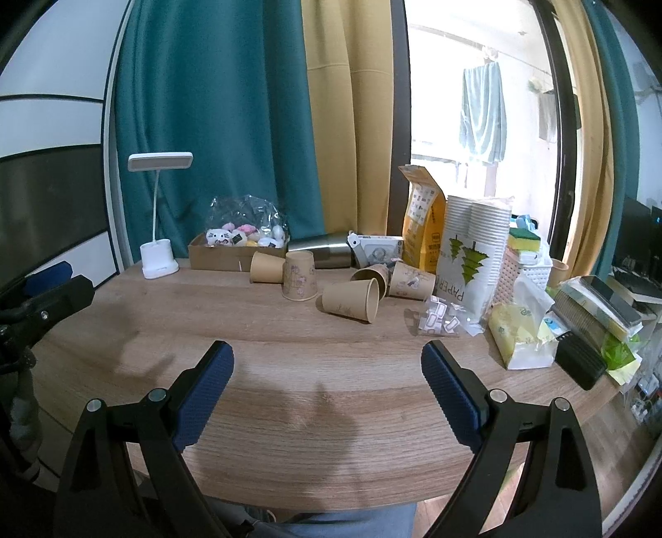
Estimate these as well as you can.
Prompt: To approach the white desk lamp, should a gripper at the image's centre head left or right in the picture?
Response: left

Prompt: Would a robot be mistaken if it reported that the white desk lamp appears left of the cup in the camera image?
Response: no

